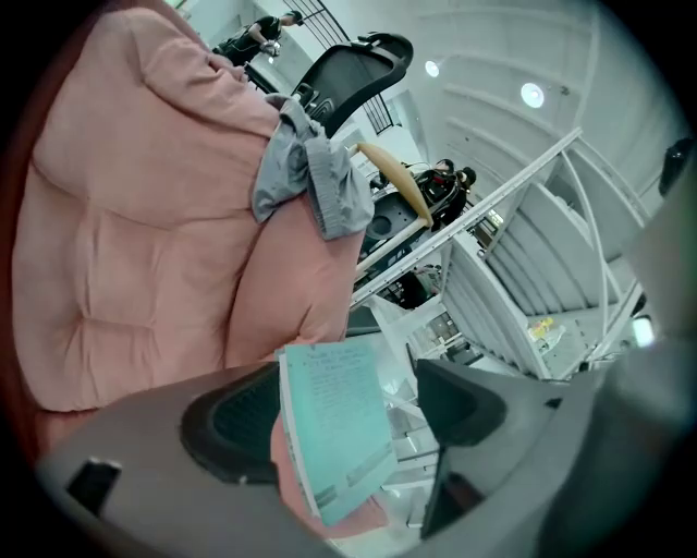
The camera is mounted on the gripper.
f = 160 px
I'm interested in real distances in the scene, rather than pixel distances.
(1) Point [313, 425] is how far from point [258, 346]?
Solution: 148 mm
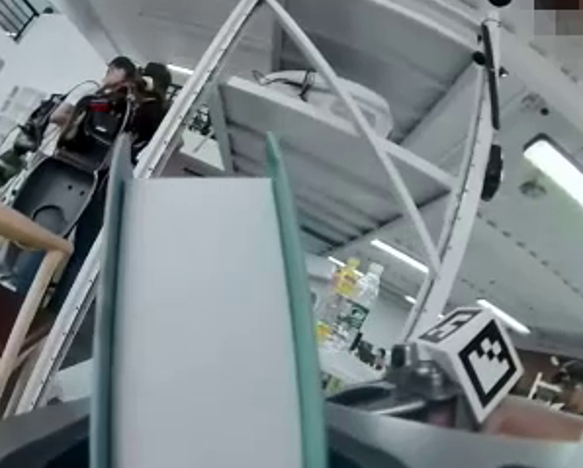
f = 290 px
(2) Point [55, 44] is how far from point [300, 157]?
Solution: 5481 mm
